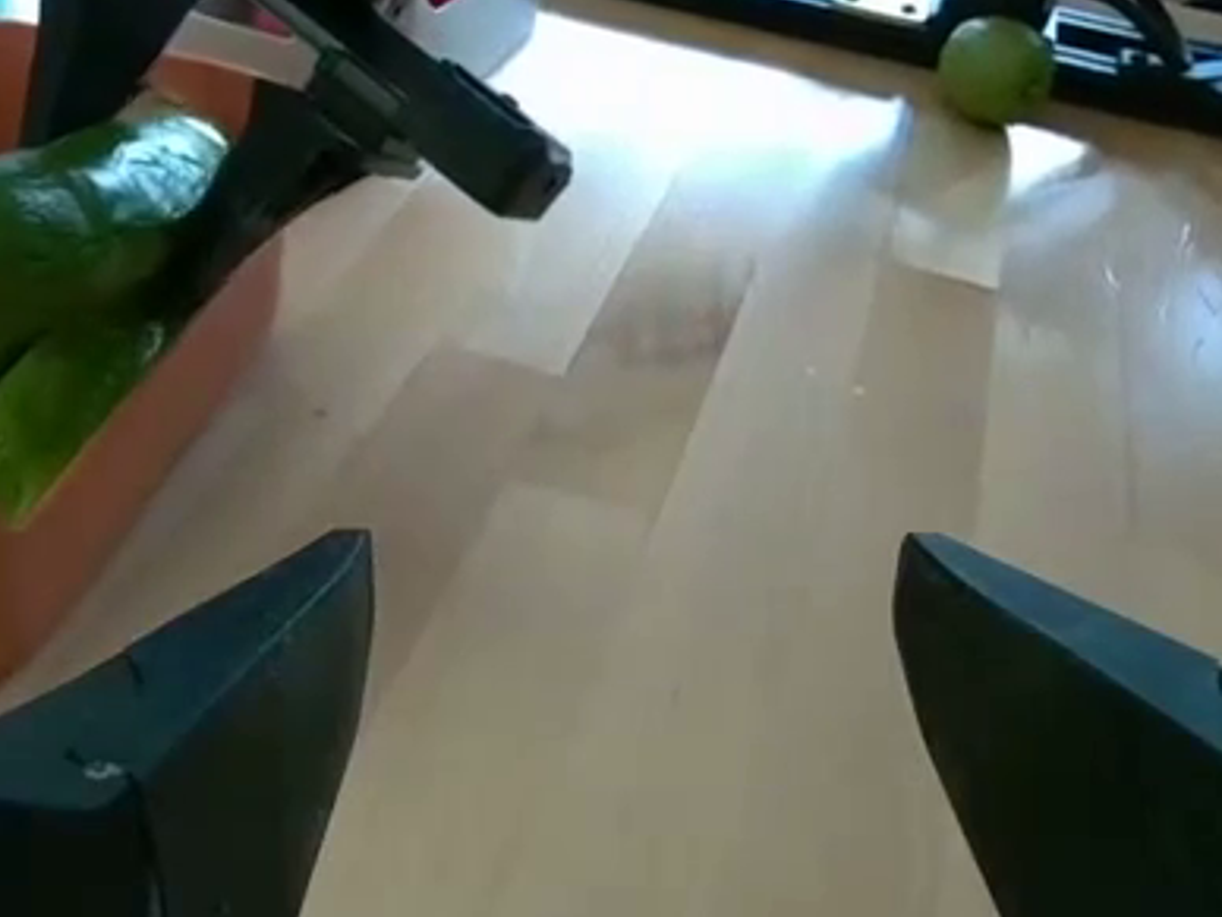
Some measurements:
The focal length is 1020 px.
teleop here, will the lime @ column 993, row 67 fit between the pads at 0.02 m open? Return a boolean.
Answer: False
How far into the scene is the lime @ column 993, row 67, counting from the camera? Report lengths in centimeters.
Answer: 48.5
